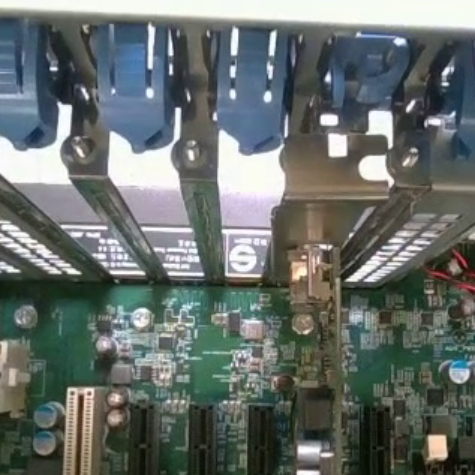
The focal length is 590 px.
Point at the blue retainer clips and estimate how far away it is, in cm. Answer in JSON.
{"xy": [249, 78], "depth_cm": 9.5}
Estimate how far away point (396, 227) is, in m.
0.134
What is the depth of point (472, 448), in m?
0.196
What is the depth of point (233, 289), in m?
0.218
